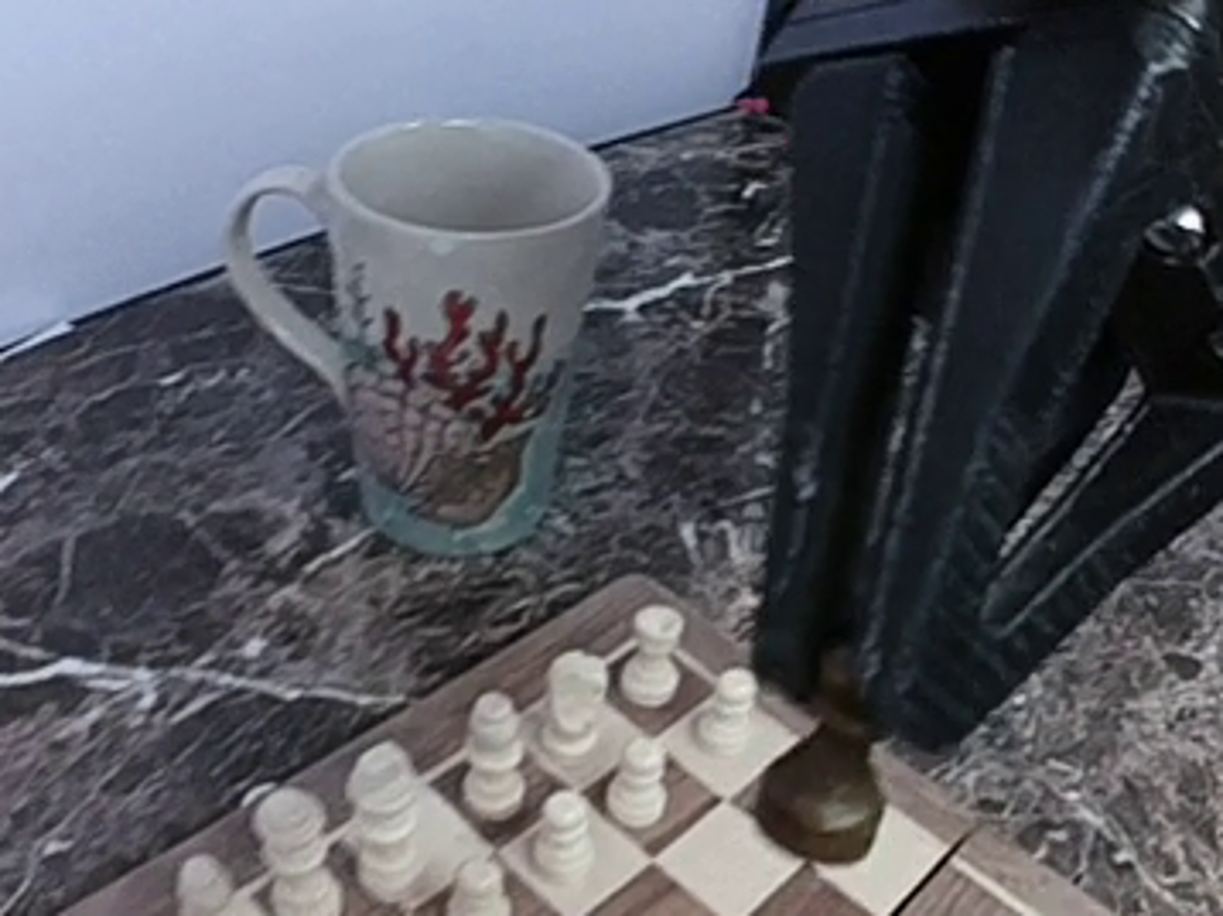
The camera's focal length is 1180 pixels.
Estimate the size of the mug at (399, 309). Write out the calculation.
Physical size ≈ 13.8 cm
Opposite edges: (362, 497), (436, 122)
Size in the image = √((436 − 362)² + (497 − 122)²) = 382 px
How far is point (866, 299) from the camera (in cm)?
13.4
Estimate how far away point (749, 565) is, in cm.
44.6
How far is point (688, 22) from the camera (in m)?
0.800
